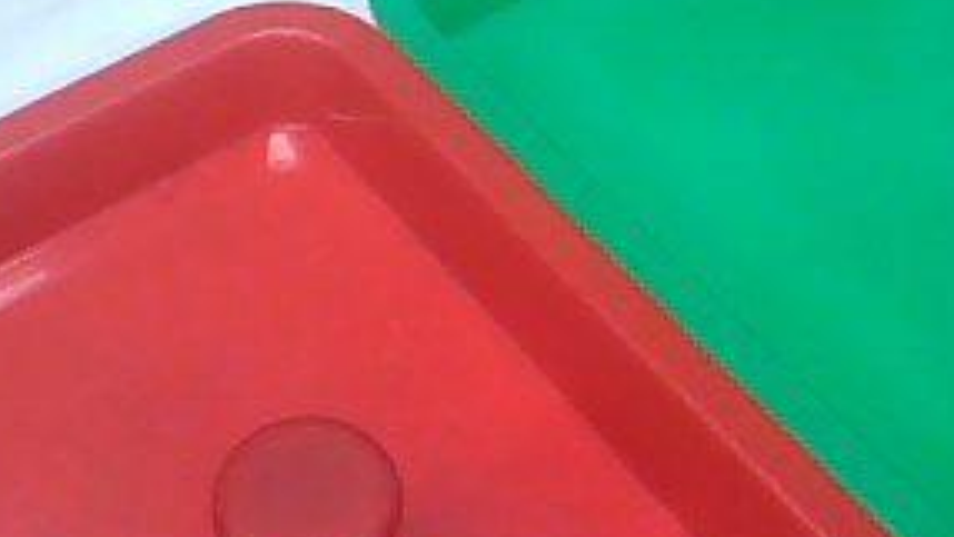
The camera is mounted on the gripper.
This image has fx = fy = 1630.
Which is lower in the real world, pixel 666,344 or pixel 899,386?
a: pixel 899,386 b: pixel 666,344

a

